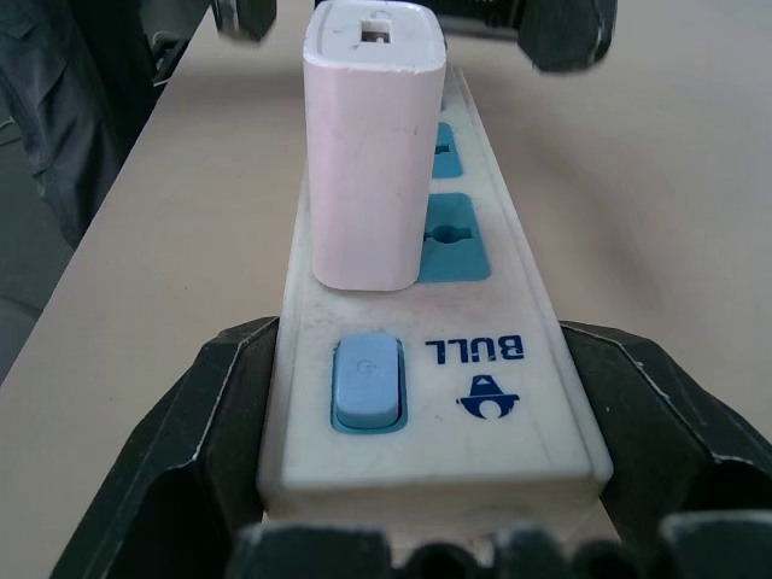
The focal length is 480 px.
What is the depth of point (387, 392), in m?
0.079
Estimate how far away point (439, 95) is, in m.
0.079
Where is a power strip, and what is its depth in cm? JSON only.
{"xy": [484, 386], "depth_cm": 8.3}
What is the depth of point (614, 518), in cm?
7.2
